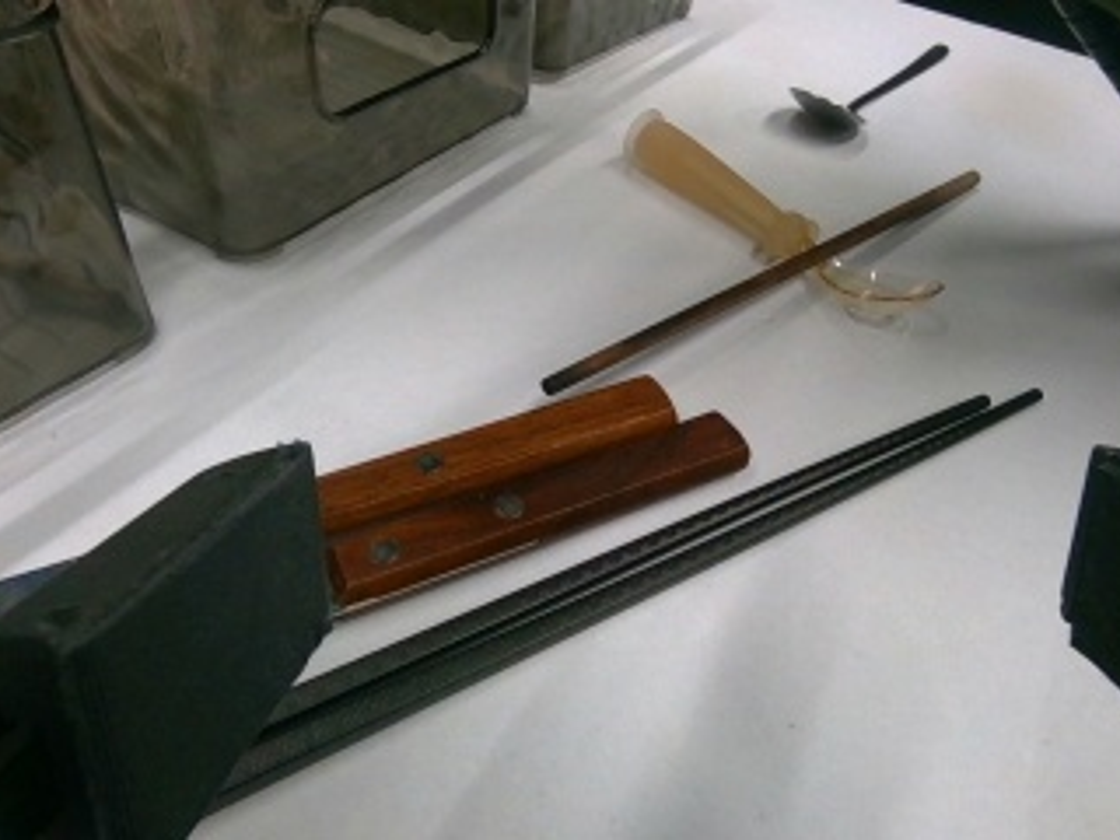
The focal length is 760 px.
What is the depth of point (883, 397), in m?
0.219
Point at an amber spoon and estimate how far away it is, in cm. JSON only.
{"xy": [743, 201], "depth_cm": 26.4}
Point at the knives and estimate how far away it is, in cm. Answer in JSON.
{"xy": [498, 481], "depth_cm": 16.6}
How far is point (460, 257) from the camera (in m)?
0.232
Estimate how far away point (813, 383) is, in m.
0.219
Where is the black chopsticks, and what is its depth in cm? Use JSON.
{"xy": [726, 516], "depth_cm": 17.8}
